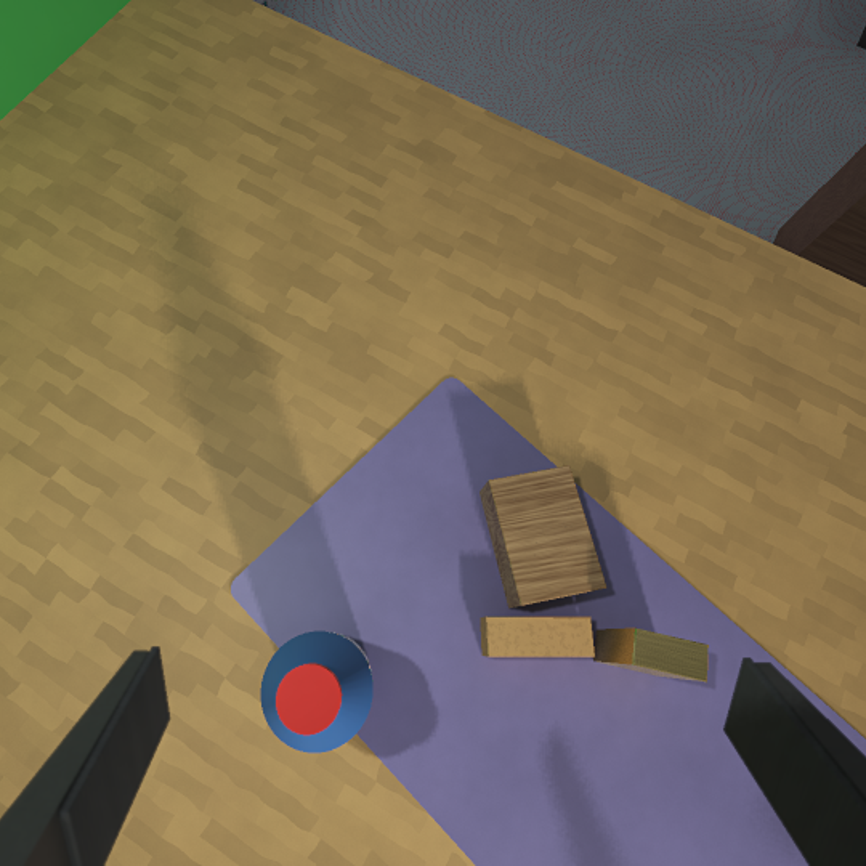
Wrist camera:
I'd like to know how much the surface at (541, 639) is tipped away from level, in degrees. 0
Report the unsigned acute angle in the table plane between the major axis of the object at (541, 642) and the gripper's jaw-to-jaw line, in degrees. 1
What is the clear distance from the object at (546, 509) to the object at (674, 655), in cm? 2.7
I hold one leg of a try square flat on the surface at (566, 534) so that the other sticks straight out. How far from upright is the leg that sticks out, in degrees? 0
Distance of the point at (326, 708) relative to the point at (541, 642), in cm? 20.1
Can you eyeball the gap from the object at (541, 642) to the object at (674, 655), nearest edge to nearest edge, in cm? 0.8
